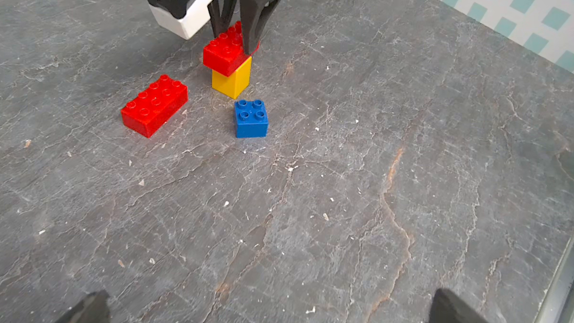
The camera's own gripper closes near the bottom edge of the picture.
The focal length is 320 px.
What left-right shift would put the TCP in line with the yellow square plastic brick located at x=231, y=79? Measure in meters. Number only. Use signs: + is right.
-0.037

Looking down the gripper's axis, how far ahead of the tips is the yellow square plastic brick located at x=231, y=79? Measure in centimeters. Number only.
27.0

